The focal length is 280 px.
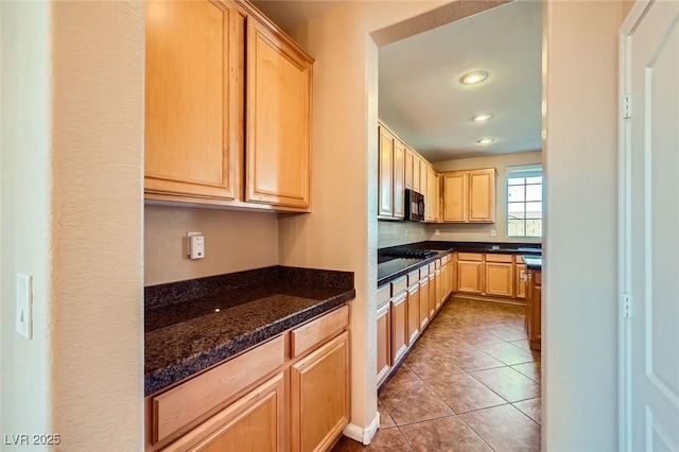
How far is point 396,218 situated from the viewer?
3275mm

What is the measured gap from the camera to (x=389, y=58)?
2266 millimetres

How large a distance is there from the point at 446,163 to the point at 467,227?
1.32 meters

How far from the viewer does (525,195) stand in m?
5.13

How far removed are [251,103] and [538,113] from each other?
340cm

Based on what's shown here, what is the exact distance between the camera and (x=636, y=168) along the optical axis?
101 centimetres

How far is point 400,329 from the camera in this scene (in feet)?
8.14

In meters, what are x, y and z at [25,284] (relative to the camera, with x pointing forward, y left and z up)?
(0.51, 0.57, -0.11)

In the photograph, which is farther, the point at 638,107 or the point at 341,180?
the point at 341,180

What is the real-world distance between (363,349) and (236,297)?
0.79 m

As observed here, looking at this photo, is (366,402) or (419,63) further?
(419,63)

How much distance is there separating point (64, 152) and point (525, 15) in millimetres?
2416

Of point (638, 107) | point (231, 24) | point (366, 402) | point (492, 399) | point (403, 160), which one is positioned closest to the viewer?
point (638, 107)

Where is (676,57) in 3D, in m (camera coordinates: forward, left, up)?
(0.80, -0.95, 0.47)

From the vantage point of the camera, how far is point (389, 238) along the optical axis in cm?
404

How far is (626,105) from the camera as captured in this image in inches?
41.9

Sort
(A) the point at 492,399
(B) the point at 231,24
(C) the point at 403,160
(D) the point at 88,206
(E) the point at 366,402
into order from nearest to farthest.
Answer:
(D) the point at 88,206 < (B) the point at 231,24 < (E) the point at 366,402 < (A) the point at 492,399 < (C) the point at 403,160

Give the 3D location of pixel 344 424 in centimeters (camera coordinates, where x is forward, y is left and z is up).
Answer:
(163, -3, -114)

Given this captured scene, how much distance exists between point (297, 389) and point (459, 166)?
531 centimetres

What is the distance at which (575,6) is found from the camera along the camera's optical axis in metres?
1.17

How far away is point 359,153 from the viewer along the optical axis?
1.65m

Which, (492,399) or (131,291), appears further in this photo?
(492,399)

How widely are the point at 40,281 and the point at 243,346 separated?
2.05ft
